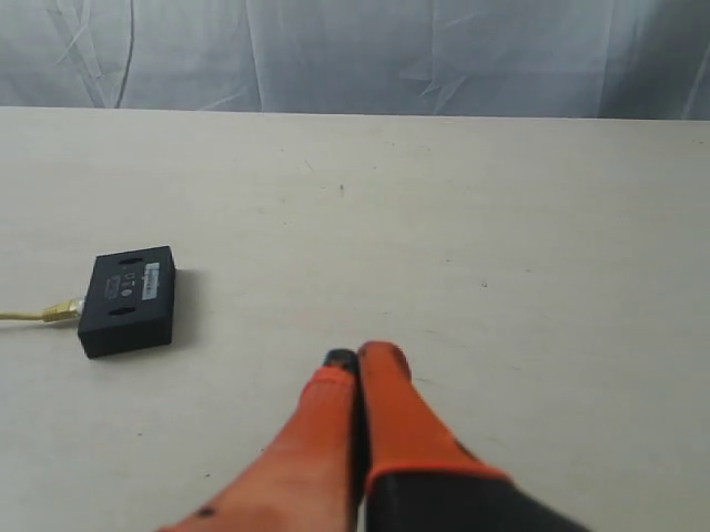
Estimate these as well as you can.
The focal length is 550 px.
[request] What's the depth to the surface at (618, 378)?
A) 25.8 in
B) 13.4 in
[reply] B
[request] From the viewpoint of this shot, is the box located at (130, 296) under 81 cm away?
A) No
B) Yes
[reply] B
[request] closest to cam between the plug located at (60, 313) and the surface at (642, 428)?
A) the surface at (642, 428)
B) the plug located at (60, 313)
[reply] A
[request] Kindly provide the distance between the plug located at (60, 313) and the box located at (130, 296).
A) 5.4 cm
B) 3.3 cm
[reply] A
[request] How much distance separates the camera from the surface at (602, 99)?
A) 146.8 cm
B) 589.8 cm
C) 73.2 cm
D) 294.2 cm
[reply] C
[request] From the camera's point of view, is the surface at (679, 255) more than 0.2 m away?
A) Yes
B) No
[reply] A
